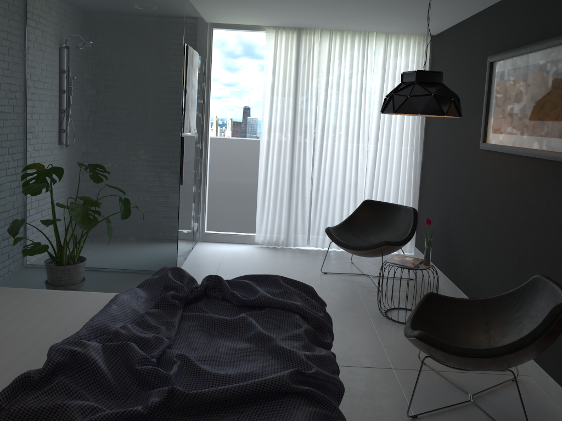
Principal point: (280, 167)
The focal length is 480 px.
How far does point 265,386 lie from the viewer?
1.65m

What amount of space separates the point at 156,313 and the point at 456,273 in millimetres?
2957

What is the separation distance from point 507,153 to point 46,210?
3.90 metres

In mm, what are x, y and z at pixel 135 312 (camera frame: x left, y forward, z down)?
(676, 2250, 676)

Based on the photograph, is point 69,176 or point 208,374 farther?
point 69,176

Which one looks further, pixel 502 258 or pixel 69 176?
pixel 69 176

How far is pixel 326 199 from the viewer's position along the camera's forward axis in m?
5.55

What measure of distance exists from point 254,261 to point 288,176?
1.08m

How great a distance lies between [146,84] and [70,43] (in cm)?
75

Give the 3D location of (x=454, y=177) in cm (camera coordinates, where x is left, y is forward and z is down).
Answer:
(-160, 447, 10)

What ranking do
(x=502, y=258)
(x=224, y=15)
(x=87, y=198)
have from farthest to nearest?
(x=224, y=15), (x=87, y=198), (x=502, y=258)

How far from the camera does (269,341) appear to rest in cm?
201

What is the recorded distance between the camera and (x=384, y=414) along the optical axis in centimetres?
251

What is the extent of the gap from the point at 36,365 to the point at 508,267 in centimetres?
292

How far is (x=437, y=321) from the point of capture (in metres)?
2.89

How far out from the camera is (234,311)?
2381mm

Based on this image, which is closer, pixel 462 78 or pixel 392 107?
pixel 392 107

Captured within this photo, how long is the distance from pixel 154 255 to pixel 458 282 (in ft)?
8.96

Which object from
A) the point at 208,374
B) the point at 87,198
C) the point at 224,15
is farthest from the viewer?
the point at 224,15

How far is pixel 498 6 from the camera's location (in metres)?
3.75

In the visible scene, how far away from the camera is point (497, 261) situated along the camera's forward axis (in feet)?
11.6

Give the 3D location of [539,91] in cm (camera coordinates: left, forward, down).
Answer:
(-163, 306, -48)

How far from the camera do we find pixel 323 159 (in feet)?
18.2
